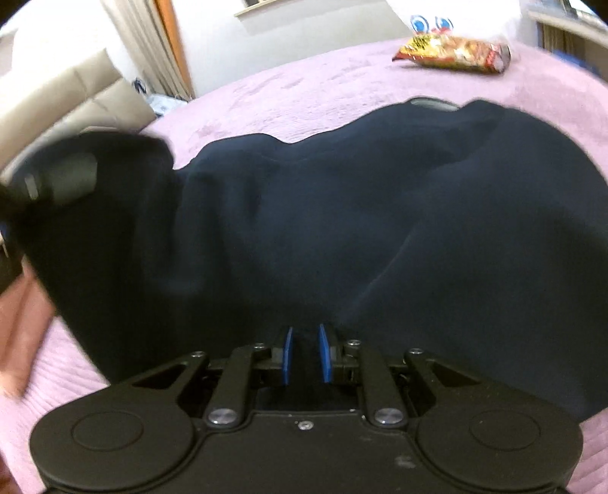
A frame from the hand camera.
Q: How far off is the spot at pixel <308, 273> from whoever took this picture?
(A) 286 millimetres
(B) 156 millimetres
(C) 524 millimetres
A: B
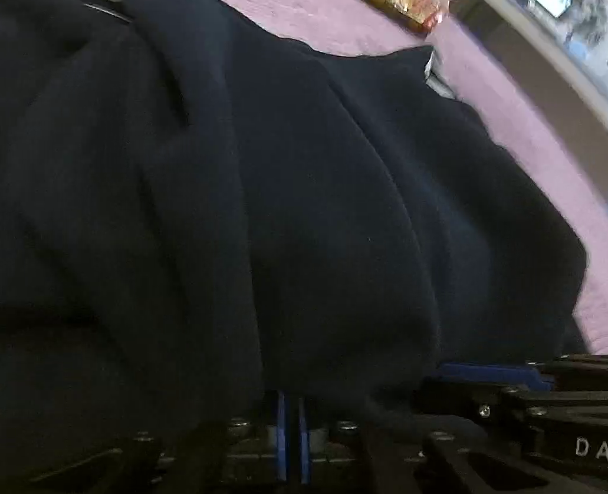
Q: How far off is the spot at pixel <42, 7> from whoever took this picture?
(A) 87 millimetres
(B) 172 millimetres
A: B
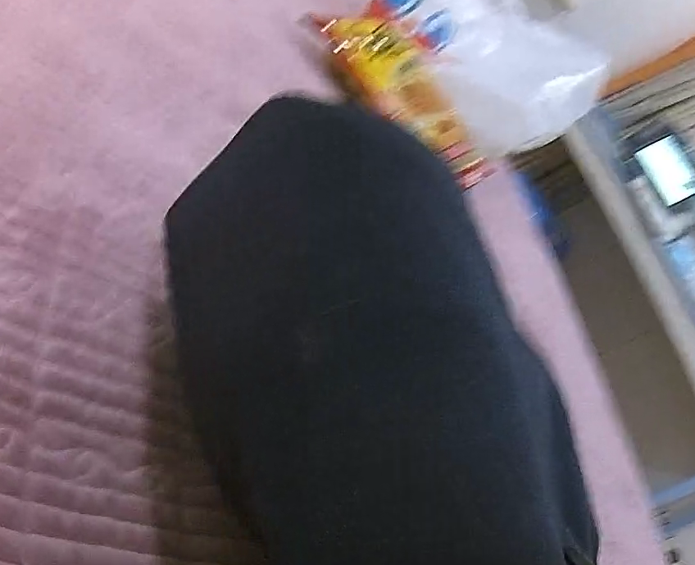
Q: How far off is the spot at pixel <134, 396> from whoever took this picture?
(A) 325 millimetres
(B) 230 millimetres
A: B
